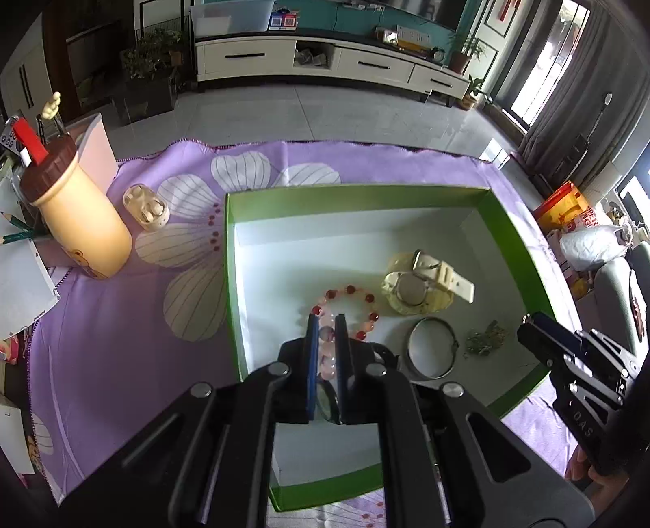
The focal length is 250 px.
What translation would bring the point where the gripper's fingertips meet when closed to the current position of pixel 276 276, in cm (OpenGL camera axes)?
(-4.2, 1.8, -8.5)

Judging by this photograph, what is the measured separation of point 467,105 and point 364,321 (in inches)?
97.79

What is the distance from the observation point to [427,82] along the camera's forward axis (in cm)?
142.4

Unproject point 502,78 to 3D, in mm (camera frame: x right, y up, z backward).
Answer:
(1831, 1856, -1564)

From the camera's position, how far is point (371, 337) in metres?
0.202

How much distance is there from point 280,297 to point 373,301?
8.2cm

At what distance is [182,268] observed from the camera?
205 millimetres

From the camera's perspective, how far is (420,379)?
0.189 metres

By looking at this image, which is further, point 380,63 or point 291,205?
point 380,63

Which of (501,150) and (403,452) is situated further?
(501,150)

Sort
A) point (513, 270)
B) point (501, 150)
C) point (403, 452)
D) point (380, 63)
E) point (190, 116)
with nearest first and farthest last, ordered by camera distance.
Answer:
point (403, 452), point (513, 270), point (190, 116), point (380, 63), point (501, 150)

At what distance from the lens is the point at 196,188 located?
256 mm

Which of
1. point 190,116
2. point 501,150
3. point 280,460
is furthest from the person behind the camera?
point 501,150

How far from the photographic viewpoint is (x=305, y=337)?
10.1 centimetres

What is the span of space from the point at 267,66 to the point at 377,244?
1519mm

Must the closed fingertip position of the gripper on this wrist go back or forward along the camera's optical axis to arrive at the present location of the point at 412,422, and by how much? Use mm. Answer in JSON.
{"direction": "back", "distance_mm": 75}

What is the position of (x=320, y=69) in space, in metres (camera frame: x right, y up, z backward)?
(-0.029, 1.200, -1.260)

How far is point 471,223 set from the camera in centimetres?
27.2

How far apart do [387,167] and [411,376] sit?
26.9cm

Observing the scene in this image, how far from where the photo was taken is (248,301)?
200 millimetres

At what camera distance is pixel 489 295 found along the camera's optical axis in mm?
245

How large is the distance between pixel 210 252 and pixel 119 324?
0.382 feet

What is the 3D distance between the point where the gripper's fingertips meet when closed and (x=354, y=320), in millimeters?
83

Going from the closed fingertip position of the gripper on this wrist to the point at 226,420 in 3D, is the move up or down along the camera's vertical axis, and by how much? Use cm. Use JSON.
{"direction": "down", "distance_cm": 1.9}

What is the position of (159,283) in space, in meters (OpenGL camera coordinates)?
(-0.153, -0.024, -0.193)

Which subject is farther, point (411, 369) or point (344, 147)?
point (344, 147)

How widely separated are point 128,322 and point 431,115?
1973 mm
